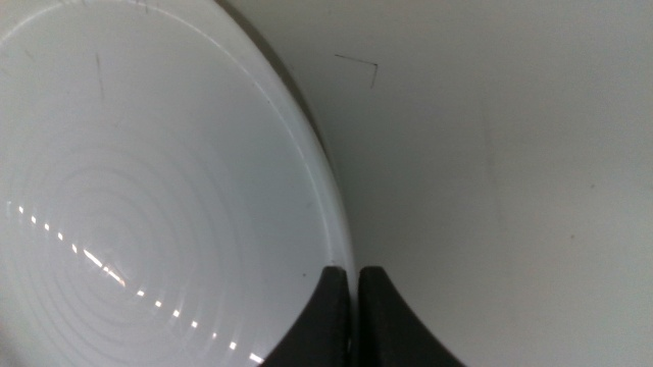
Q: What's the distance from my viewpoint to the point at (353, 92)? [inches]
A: 6.2 in.
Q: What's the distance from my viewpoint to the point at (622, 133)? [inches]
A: 5.4 in.
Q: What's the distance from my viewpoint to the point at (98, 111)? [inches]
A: 5.4 in.
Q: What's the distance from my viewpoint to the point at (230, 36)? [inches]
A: 6.4 in.
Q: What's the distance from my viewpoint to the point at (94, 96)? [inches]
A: 5.3 in.
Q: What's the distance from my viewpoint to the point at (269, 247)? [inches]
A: 5.3 in.
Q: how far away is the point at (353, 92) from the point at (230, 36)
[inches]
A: 1.9 in.
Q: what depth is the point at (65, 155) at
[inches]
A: 5.6 in.
